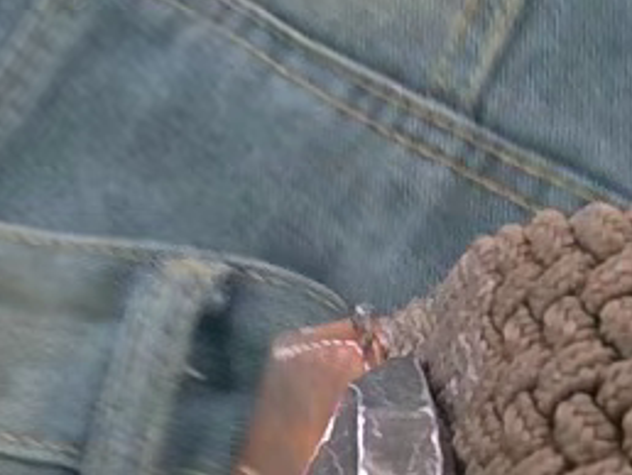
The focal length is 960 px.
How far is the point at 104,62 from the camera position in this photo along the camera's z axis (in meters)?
0.192

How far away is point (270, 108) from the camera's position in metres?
0.179

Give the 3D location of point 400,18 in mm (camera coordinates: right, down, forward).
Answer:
(16, -40, 178)

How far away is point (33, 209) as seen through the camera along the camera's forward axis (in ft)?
0.603

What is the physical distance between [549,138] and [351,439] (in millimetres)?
99

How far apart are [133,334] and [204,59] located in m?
0.056

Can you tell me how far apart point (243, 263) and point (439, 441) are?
9.4cm

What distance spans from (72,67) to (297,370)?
0.290 feet

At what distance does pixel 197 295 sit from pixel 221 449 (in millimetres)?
28

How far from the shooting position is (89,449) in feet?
0.505

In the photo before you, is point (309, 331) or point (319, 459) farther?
point (309, 331)

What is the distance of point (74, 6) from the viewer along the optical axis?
198 millimetres

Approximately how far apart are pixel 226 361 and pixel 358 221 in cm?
3.3

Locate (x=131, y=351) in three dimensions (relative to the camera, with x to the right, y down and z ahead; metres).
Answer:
(-0.030, 0.019, 0.161)

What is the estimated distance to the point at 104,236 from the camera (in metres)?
0.178

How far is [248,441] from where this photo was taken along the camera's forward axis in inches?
5.73

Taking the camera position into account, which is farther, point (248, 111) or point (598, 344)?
point (248, 111)

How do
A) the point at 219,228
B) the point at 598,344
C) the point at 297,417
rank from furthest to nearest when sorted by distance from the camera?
the point at 219,228 > the point at 297,417 > the point at 598,344

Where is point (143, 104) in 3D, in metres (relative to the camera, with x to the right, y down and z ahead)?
(-0.032, -0.025, 0.187)

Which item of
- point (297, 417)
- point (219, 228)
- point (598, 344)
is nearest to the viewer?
point (598, 344)

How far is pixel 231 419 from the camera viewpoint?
15.0 centimetres

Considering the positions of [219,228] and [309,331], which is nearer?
[309,331]

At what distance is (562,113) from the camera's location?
163 mm
